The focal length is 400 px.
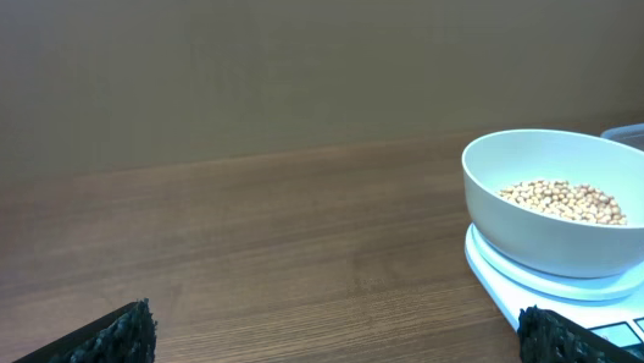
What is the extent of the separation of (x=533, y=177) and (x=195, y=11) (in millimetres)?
452

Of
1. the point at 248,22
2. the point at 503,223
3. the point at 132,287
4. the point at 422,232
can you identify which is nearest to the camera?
the point at 503,223

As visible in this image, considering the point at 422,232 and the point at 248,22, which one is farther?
the point at 248,22

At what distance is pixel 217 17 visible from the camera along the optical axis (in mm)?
526

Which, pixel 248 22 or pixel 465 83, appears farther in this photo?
pixel 465 83

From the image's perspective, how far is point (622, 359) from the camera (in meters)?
0.065

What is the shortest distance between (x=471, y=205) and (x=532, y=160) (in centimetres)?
11.4

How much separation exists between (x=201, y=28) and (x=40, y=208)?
30.7 centimetres

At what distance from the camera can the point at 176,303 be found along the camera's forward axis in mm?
350

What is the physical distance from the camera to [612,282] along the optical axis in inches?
10.88

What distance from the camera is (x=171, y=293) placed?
1.187 feet

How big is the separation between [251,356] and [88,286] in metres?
0.188

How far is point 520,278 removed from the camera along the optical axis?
29.5cm

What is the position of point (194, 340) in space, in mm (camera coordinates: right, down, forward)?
(-99, 124, 313)

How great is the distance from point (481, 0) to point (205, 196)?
47.4 centimetres

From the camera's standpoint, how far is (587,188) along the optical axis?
1.170 ft

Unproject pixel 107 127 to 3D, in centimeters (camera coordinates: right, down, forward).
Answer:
(-30.0, -7.5, 57.4)

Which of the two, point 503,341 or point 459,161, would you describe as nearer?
point 503,341

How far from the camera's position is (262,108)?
0.591 metres

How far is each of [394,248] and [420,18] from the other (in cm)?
34.9

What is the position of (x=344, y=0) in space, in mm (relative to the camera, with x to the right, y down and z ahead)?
(31, -244, 536)

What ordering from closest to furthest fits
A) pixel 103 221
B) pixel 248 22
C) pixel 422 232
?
pixel 422 232
pixel 103 221
pixel 248 22

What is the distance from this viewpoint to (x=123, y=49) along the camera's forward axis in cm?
53.1
